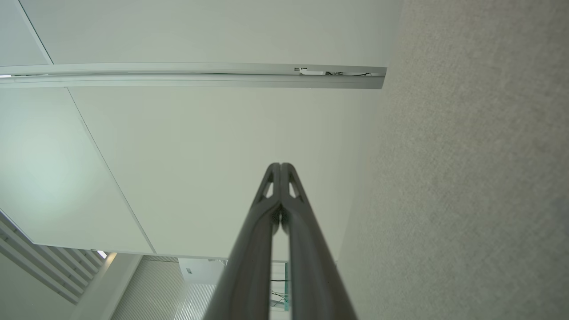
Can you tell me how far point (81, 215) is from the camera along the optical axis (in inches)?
42.62

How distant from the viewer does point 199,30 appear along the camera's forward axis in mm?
595

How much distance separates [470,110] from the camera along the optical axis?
165mm

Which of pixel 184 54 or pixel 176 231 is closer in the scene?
pixel 184 54

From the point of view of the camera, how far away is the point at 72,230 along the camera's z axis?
45.84 inches

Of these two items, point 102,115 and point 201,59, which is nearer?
point 201,59

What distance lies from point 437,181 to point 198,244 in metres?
1.217

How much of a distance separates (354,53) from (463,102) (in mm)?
496

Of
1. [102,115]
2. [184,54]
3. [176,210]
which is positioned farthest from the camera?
[176,210]

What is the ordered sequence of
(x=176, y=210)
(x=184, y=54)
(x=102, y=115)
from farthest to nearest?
(x=176, y=210) → (x=102, y=115) → (x=184, y=54)

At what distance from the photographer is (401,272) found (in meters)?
0.259

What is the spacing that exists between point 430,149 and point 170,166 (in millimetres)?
894

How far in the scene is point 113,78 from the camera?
0.677 meters

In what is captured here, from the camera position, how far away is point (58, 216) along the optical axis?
1.101 meters

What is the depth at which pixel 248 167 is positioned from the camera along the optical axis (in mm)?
857

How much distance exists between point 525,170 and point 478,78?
7.6 cm

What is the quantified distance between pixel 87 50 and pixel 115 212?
0.767 m

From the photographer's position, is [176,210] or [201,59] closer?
[201,59]

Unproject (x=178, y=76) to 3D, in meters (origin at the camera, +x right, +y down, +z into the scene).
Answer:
(-0.326, -0.253, 0.671)

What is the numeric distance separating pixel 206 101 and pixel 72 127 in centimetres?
55.9

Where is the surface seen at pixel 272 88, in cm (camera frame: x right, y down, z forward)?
(-3.7, -21.6, 67.6)

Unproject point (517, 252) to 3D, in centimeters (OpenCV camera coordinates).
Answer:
(14.3, 5.8, 12.6)

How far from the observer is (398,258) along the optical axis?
26.6cm
